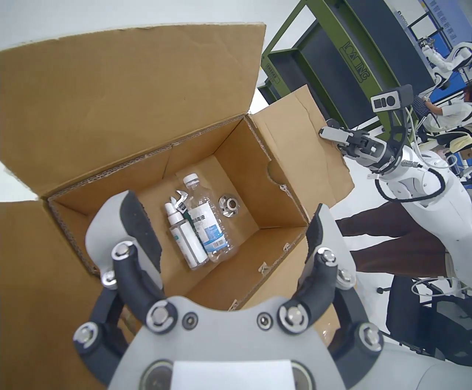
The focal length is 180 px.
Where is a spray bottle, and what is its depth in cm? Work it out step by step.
Position in the image: (182, 240)
Opposite edges: (167, 203), (200, 265)
Size in the image = sqrt((200 - 167)^2 + (265 - 203)^2) = 70 px
Physical size: about 13.6 cm
Distance from the camera = focal length * physical size / size in the image = 180 * 13.6 / 70 = 35.0 cm
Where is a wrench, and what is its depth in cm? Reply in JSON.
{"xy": [182, 206], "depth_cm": 37.0}
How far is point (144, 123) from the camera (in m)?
0.190
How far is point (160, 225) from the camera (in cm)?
35.3
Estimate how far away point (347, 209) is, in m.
1.644
